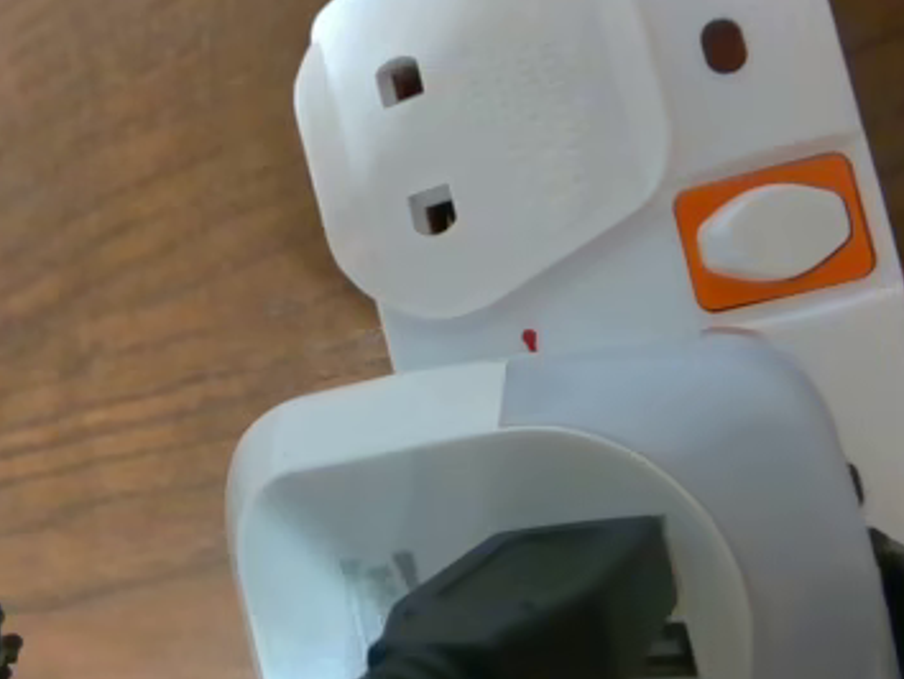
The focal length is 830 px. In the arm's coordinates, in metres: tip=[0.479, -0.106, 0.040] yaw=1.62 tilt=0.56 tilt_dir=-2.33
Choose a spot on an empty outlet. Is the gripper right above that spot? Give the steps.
Empty outlet: pixel (491, 111)
Where the gripper would land: (376, 639)
Gap right in the image ≈ 0.007 m
Gap up in the image ≈ 0.064 m
Image right, in the arm's axes = (cos(yaw), sin(yaw)) = (cos(1.62), sin(1.62)) = (-0.049, 0.999)
Image up, in the arm's axes = (-sin(yaw), cos(yaw)) = (-0.999, -0.049)
Move = gap right × image right + gap up × image up = 0.007 × (-0.049, 0.999) + 0.064 × (-0.999, -0.049) = (-0.064, 0.004) m
Goal = tip + move = (0.479, -0.106) + (-0.064, 0.004) = (0.415, -0.102) m
Length of the move = √((-0.064)² + 0.004²) = 0.064 m
Lined up (within 0.02 m)? 0.064 ≥ 0.02, so no
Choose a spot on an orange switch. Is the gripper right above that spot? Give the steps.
Orange switch: pixel (772, 238)
Where the gripper would land: (376, 639)
Gap right in the image ≈ 0.041 m
Gap up in the image ≈ 0.047 m
Image right, in the arm's axes = (cos(yaw), sin(yaw)) = (cos(1.62), sin(1.62)) = (-0.049, 0.999)
Image up, in the arm's axes = (-sin(yaw), cos(yaw)) = (-0.999, -0.049)
Move = gap right × image right + gap up × image up = 0.041 × (-0.049, 0.999) + 0.047 × (-0.999, -0.049) = (-0.049, 0.039) m
Goal = tip + move = (0.479, -0.106) + (-0.049, 0.039) = (0.430, -0.067) m
Length of the move = √((-0.049)² + 0.039²) = 0.063 m
Lined up (within 0.02 m)? 0.063 ≥ 0.02, so no
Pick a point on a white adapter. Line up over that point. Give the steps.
White adapter: pixel (642, 455)
Where the gripper would land: (376, 639)
Gap right in the image ≈ 0.029 m
Gap up in the image ≈ 0.025 m
Image right, in the arm's axes = (cos(yaw), sin(yaw)) = (cos(1.62), sin(1.62)) = (-0.049, 0.999)
Image up, in the arm's axes = (-sin(yaw), cos(yaw)) = (-0.999, -0.049)
Move = gap right × image right + gap up × image up = 0.029 × (-0.049, 0.999) + 0.025 × (-0.999, -0.049) = (-0.026, 0.028) m
Goal = tip + move = (0.479, -0.106) + (-0.026, 0.028) = (0.453, -0.078) m
Length of the move = √((-0.026)² + 0.028²) = 0.038 m
Lined up before moving (within 0.02 m)? 0.038 ≥ 0.02, so no
